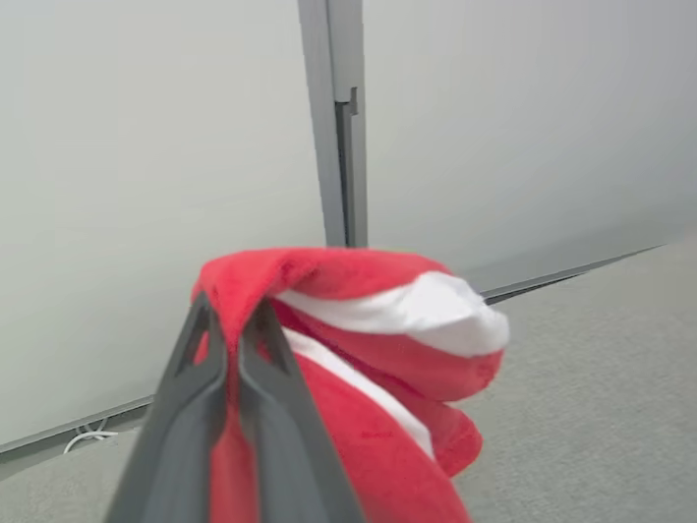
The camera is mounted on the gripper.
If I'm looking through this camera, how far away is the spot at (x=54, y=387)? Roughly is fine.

69 cm

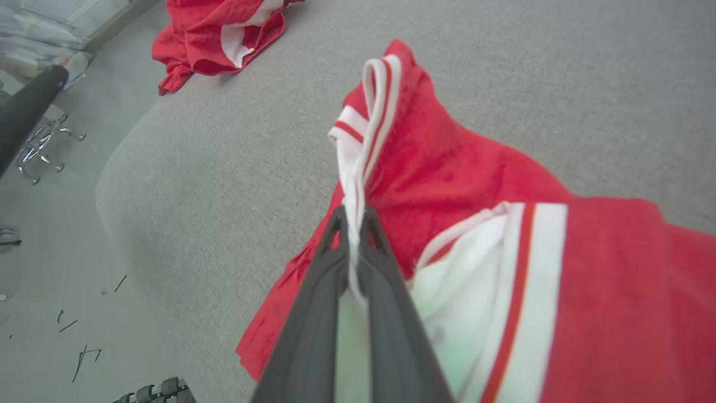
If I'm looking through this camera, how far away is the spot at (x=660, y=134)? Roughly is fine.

15 cm

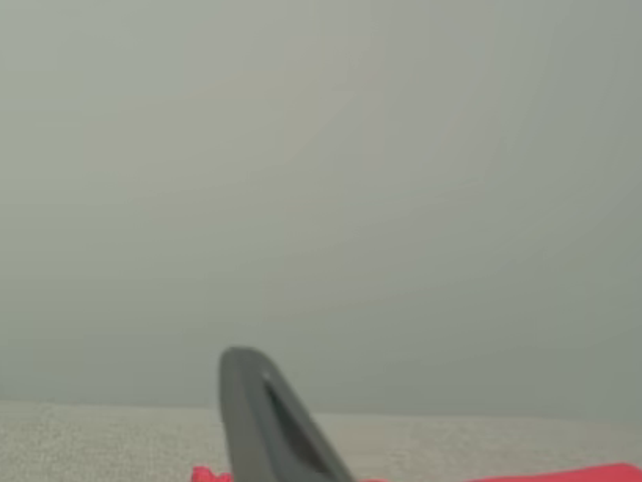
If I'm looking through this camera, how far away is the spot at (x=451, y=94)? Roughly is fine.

66 cm

